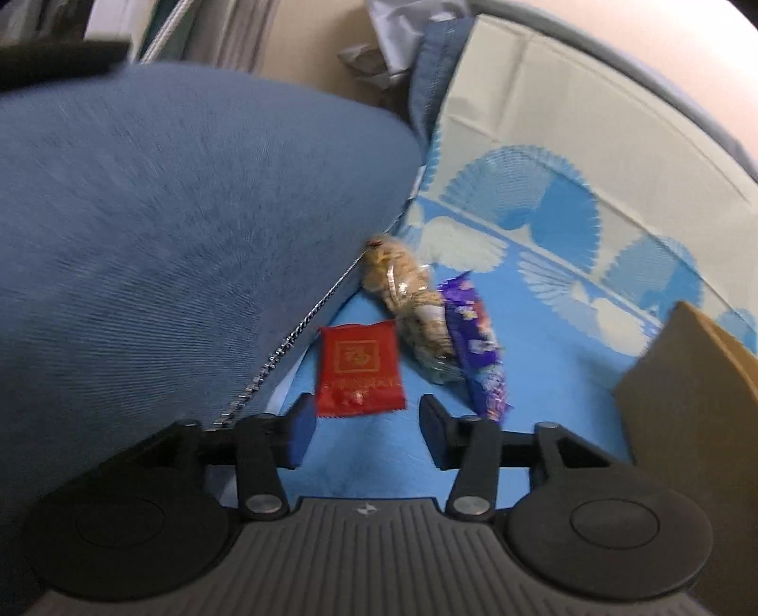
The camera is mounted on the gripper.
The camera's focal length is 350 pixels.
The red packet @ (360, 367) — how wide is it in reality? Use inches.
roughly 2.1in
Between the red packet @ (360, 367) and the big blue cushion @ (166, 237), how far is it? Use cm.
roughly 16.2cm
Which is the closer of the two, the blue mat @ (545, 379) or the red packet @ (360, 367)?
the red packet
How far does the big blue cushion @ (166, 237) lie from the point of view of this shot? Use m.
roughly 0.076m
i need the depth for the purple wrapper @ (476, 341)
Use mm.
roughly 216mm
